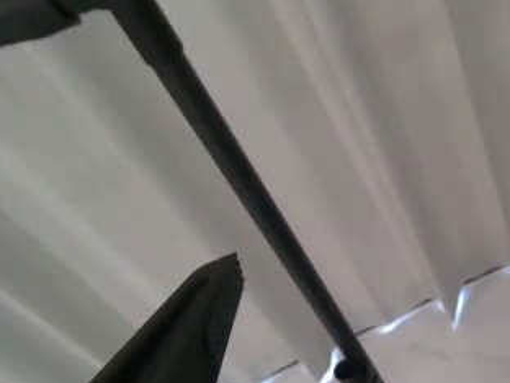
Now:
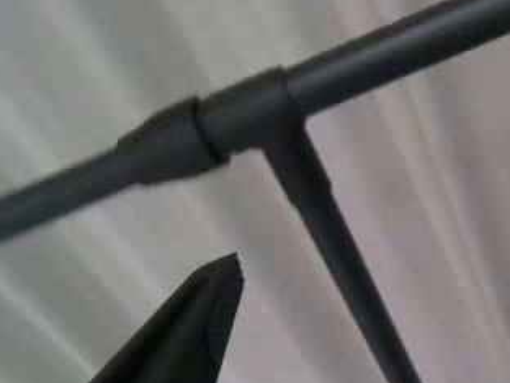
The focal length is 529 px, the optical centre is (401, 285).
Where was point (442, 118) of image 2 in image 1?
[330, 11]
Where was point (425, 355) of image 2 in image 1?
[338, 256]
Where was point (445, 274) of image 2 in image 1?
[349, 173]
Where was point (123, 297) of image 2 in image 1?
[16, 215]
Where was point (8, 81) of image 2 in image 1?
out of view
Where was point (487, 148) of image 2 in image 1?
[380, 42]
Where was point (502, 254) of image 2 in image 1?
[403, 151]
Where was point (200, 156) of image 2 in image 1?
[47, 12]
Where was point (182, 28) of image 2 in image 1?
out of view
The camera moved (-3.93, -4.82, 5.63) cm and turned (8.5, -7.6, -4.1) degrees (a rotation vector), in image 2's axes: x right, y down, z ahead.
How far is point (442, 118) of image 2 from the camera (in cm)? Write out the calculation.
In image 1: (330, 11)
Lens distortion: small
Corrected for the turn = (330, 11) rotated by (-8.5, 7.6, 4.1) degrees = (419, 104)
Shift in x = 419 − 442 = -23 px
Pixels from centre = 419 − 401 = 18 px
Depth = (focal length × move right − pixels from centre × move ahead) / shift = (529 × (-3.93) − 18 × 5.63) / (-23) = (-2078.97 − 101.34) / (-23) = -2180.31 / (-23) = 94.8 cm
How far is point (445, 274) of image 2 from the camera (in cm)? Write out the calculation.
In image 1: (349, 173)
Lens distortion: small
Corrected for the turn = (349, 173) rotated by (-8.5, 7.6, 4.1) degrees = (425, 253)
Shift in y = 253 − 274 = -21 px
Pixels from centre = 253 − 285 = -32 px
Depth = (focal length × move down − pixels from centre × move ahead) / shift = (529 × (-4.82) − (-32) × 5.63) / (-21) = (-2549.78 − (-180.16)) / (-21) = -2369.62 / (-21) = 112.8 cm
